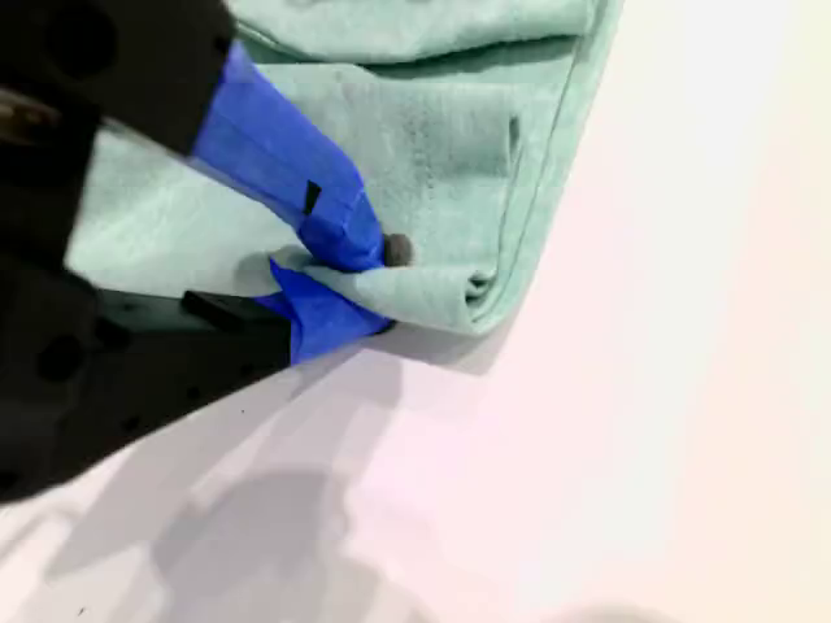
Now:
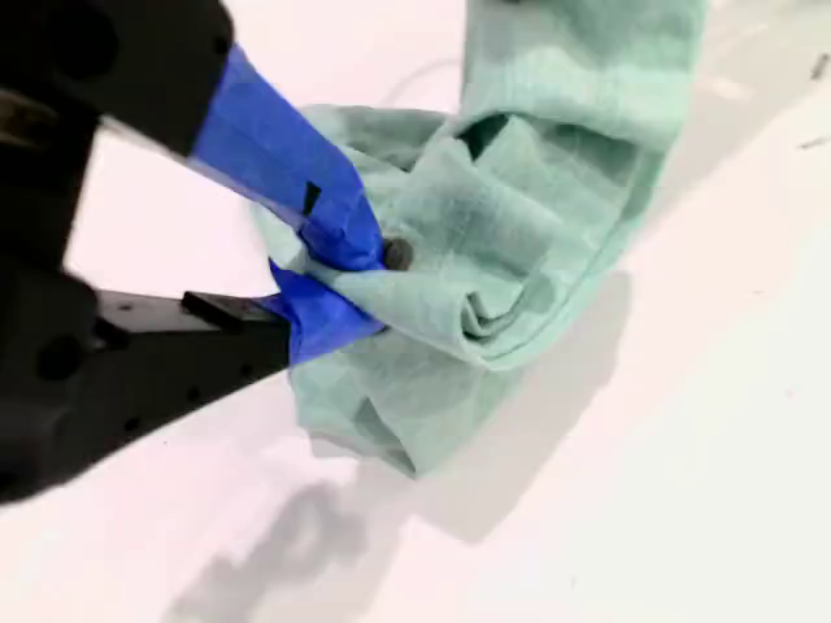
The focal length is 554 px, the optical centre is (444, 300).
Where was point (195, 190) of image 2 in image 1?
out of view
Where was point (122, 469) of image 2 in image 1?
out of view
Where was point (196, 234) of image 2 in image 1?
out of view
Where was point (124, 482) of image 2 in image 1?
out of view
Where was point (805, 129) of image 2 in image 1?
out of view
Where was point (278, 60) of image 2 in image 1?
out of view
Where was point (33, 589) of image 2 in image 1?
out of view
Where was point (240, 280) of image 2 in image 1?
out of view
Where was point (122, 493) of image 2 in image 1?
out of view
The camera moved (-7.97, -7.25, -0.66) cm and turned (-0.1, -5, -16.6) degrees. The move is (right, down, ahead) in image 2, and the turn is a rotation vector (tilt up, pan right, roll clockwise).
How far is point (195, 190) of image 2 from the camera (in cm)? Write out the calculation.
Match in image 1: out of view, so can't triangulate
Estimated depth ~ 30.0 cm
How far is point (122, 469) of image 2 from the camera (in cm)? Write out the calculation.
Match in image 1: out of view, so can't triangulate
Estimated depth ~ 22.9 cm
